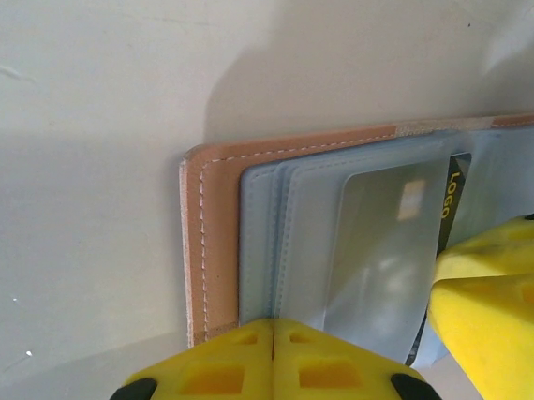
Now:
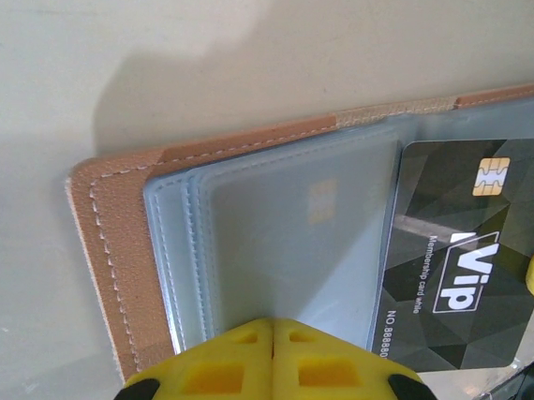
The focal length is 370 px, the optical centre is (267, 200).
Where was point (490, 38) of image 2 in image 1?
[518, 68]
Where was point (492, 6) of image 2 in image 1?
[522, 39]
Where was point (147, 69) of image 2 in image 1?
[241, 75]
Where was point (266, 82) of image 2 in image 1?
[333, 94]
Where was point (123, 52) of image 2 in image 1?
[224, 59]
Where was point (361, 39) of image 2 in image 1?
[413, 61]
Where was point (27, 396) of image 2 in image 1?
[96, 372]
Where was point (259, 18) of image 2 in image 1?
[335, 37]
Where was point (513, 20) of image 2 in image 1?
out of view
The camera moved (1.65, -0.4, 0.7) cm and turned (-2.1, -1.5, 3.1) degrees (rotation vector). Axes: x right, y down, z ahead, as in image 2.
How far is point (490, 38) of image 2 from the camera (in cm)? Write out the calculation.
Match in image 1: (518, 68)
Lens distortion: small
Without the rotation = (518, 68) rotated by (2.1, 1.5, -3.1) degrees = (528, 36)
Shift in x = 528 - 490 = 38 px
Pixels from centre = 528 - 267 = 261 px
Depth = (focal length × move right - pixels from centre × move ahead) / shift = (370 × 1.65 - 261 × 0.7) / 38 = (610.5 - 182.7) / 38 = 427.8 / 38 = 11.3 cm
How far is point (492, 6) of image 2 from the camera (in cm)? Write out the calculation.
Match in image 1: (522, 39)
Lens distortion: small
Without the rotation = (522, 39) rotated by (2.1, 1.5, -3.1) degrees = (531, 5)
Shift in x = 531 - 492 = 39 px
Pixels from centre = 531 - 267 = 264 px
Depth = (focal length × move right - pixels from centre × move ahead) / shift = (370 × 1.65 - 264 × 0.7) / 39 = (610.5 - 184.8) / 39 = 425.7 / 39 = 10.9 cm
